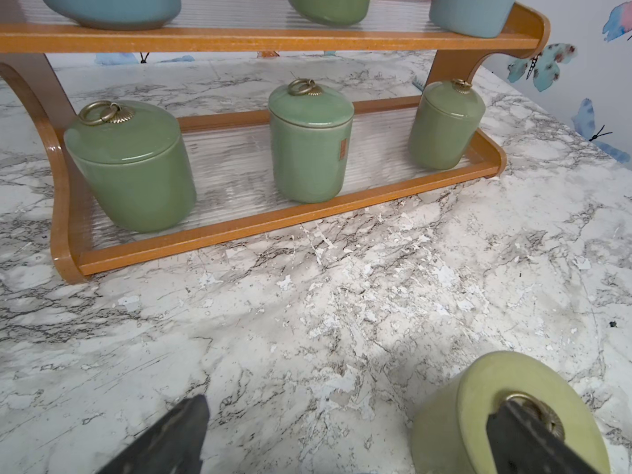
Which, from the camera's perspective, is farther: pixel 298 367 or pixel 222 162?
pixel 222 162

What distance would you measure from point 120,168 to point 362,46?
203 mm

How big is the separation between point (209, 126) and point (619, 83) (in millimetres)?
717

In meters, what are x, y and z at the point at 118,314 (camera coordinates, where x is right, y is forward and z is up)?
(-0.155, 0.254, -0.058)

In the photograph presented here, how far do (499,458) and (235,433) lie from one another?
0.589 ft

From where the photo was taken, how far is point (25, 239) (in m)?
0.289

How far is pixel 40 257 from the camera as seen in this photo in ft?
0.916

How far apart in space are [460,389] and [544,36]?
0.367 metres

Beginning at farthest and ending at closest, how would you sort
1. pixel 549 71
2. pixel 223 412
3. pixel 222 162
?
1. pixel 549 71
2. pixel 222 162
3. pixel 223 412

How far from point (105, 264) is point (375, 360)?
228mm

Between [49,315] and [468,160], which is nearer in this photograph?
[49,315]

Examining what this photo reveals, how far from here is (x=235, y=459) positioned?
0.663ft

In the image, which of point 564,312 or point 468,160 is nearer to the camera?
point 564,312

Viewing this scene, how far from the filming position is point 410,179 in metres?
0.379

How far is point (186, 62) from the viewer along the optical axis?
1.674ft

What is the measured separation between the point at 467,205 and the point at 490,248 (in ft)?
0.214

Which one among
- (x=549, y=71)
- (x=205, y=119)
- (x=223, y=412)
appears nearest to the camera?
(x=223, y=412)

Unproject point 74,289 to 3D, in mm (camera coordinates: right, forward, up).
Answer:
(-193, 265, -40)

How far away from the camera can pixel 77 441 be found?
0.204 meters

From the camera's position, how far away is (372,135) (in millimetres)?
425

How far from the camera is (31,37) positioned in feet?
0.584

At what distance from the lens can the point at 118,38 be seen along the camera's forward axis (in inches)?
7.47

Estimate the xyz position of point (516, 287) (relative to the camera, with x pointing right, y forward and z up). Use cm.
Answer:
(21.7, 30.3, -5.1)
